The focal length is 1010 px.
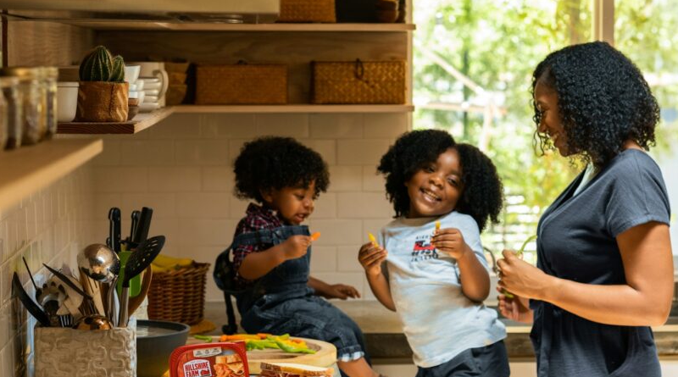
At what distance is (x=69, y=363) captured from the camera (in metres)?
2.14

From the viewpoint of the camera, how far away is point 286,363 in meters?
2.52

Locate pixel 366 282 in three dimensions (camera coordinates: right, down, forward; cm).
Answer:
(12, 42, 450)

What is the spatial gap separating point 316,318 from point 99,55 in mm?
1502

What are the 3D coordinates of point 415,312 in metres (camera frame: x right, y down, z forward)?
(0.26, 0.43, 3.47)

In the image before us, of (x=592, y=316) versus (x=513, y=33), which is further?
(x=513, y=33)

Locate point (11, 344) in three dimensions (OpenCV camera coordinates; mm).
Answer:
(-716, 341, 2191)

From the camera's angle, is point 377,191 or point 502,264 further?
point 377,191

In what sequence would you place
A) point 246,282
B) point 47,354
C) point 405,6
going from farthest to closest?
point 405,6 > point 246,282 > point 47,354

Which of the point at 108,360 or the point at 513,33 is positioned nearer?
the point at 108,360

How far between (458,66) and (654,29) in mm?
894

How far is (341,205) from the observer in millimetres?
4465

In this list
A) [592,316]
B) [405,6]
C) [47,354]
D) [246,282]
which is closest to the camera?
[47,354]

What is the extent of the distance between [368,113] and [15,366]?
245 cm

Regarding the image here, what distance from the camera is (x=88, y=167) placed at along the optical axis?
4152 mm

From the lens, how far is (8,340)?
2.16m

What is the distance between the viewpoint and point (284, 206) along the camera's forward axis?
3.60 meters

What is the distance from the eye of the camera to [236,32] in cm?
427

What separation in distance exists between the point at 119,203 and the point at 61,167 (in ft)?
11.0

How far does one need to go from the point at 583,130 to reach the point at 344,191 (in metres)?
1.97

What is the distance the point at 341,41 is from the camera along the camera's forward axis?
4333 millimetres

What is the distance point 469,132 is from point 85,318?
2.71m

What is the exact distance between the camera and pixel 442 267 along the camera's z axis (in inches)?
138
